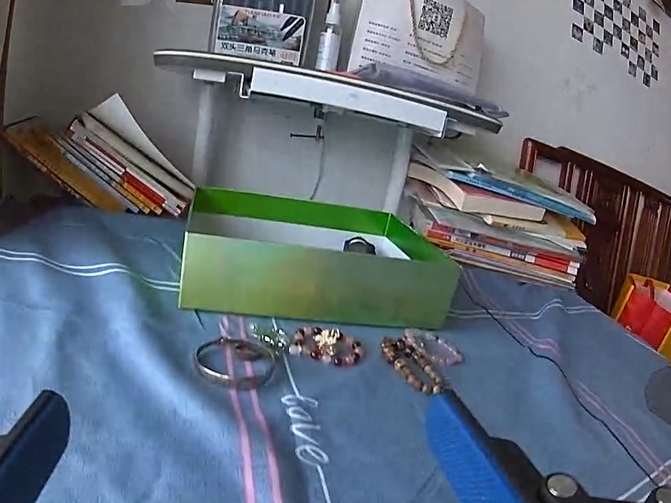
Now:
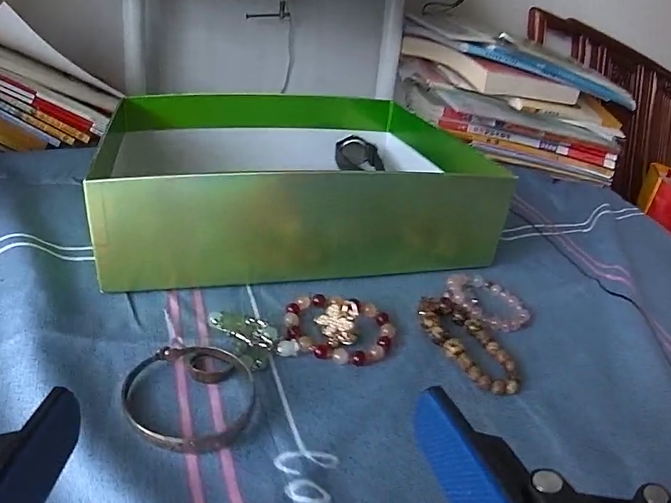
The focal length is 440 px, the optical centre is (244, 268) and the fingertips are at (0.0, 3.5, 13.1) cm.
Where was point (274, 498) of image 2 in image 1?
[280, 413]
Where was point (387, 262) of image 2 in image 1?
[367, 317]
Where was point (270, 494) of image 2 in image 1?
[278, 411]
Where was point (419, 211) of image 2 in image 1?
[389, 283]
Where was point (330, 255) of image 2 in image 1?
[330, 308]
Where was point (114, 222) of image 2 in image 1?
[192, 264]
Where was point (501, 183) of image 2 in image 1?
[450, 272]
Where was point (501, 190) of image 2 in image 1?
[450, 278]
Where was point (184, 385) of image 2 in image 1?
[230, 359]
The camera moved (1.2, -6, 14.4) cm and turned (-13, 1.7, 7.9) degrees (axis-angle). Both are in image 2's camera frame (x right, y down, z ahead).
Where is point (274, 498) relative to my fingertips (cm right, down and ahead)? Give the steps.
Same point in image 1: (280, 413)
Lens distortion: significant, but it mostly cancels in the depth
With the camera's turn undone = (280, 413) rotated by (13, -1.7, -7.9) degrees = (278, 303)
Disparity in y = 303 - 498 = -195 px
Pixels from centre = 303 - 268 = 35 px
Depth = (focal length · move down - pixels from centre · move ahead) / disparity = (440 · (-6) - 35 · 14.4) / (-195) = (-2640 - 504) / (-195) = -3144 / (-195) = 16.1 cm
Right of the camera ≈ 1.2 cm
Down from the camera ≈ 9.4 cm
Offset = (right, down, depth) - fingertips = (1.2, 9.4, 16.1) - (0.0, 3.5, 13.1) = (1.2, 5.9, 3.0) cm
Between the fingers? no
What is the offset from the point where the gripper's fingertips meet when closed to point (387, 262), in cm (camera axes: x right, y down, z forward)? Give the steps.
Same point in image 1: (367, 317)
Lens distortion: small
With the camera's turn undone = (367, 317) rotated by (13, -1.7, -7.9) degrees = (352, 201)
Disparity in y = 201 - 262 = -61 px
Pixels from centre = 201 - 268 = -67 px
Depth = (focal length · move down - pixels from centre · move ahead) / disparity = (440 · (-6) - (-67) · 14.4) / (-61) = (-2640 - (-964.8)) / (-61) = -1675.2 / (-61) = 27.5 cm
Right of the camera ≈ 9.3 cm
Down from the camera ≈ -0.4 cm
Offset = (right, down, depth) - fingertips = (9.3, -0.4, 27.5) - (0.0, 3.5, 13.1) = (9.3, -3.9, 14.4) cm
Between the fingers? no
